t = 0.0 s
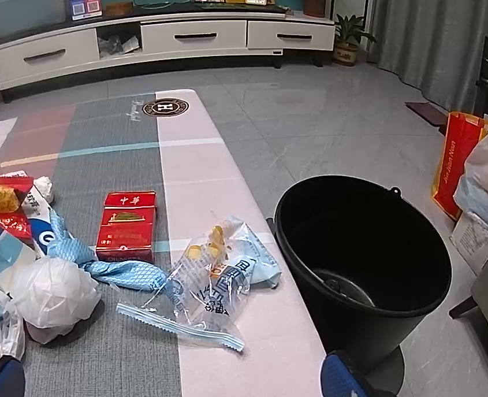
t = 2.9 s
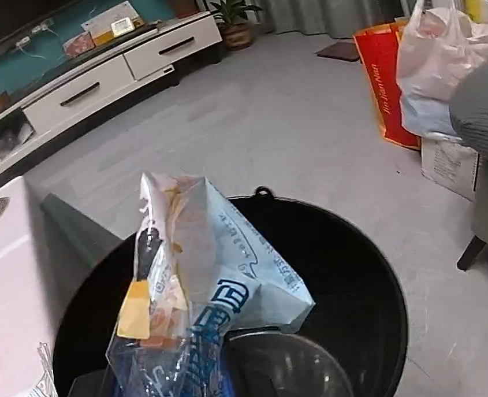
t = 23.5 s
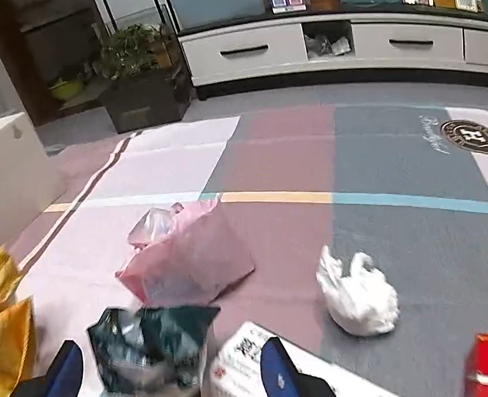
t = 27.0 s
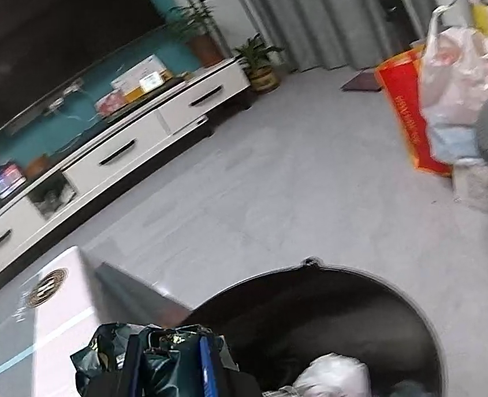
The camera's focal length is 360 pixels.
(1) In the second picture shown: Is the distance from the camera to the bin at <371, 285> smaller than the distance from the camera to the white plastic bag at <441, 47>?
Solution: yes
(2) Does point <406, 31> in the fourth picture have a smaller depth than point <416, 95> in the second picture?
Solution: no
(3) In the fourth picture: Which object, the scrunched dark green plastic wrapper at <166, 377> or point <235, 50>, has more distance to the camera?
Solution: point <235, 50>
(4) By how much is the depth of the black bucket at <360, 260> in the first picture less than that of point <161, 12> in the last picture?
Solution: 60.0 inches
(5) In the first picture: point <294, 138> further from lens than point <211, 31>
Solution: no
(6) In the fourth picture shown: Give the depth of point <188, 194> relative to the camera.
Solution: 61.9 inches
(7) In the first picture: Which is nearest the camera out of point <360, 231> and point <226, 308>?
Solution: point <226, 308>
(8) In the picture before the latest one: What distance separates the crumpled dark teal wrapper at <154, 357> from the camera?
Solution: 5.9 inches
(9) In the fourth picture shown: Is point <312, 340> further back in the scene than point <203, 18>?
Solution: no
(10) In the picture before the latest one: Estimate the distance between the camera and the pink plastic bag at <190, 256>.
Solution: 8.4 inches
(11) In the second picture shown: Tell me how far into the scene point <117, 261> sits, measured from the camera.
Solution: 10.3 inches
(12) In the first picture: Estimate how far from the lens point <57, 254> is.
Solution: 11.3 inches
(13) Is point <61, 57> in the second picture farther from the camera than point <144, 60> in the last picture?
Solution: no
